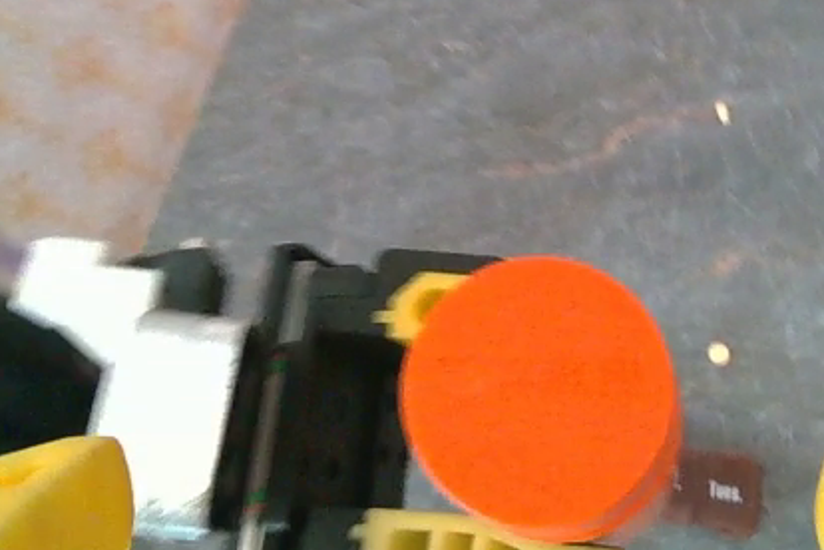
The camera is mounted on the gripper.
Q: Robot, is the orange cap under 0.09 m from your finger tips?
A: Yes
